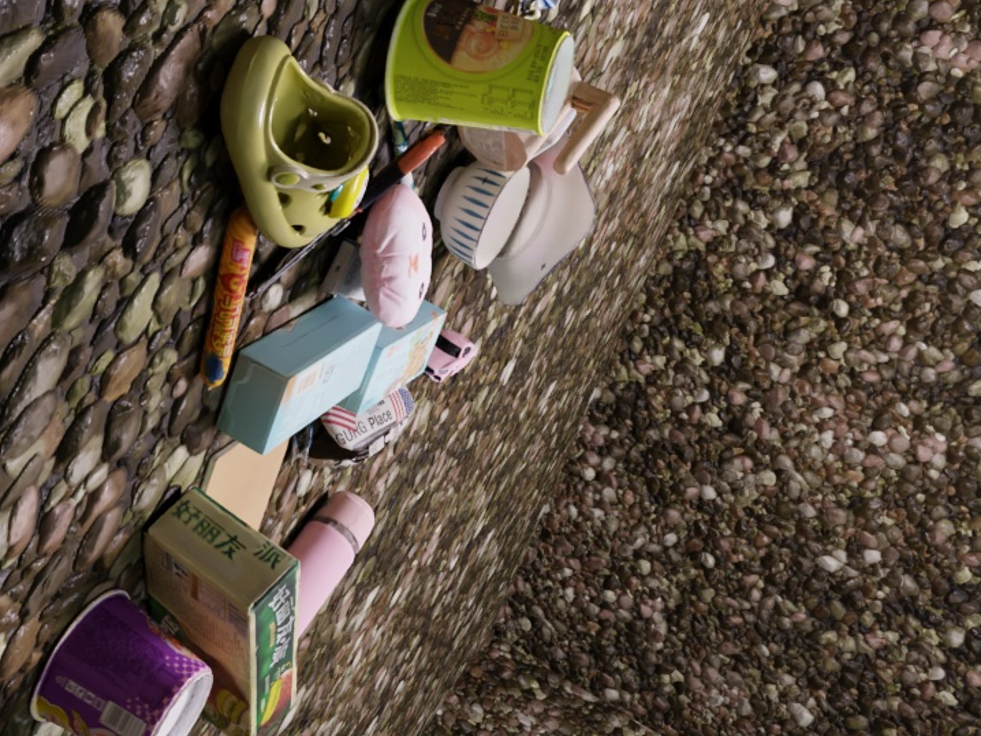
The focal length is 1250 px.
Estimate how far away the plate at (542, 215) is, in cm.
133.8
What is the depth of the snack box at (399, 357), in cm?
123.4
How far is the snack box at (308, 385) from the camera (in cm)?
104.6
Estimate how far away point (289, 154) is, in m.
0.763
